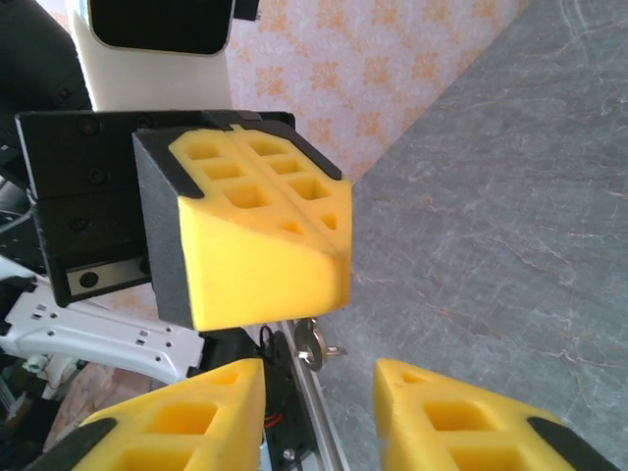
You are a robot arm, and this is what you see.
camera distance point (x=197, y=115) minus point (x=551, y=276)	-23.6 centimeters
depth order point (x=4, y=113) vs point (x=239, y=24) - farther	Point (x=239, y=24)
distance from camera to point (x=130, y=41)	12.0 centimeters
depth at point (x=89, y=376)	87.1 centimeters
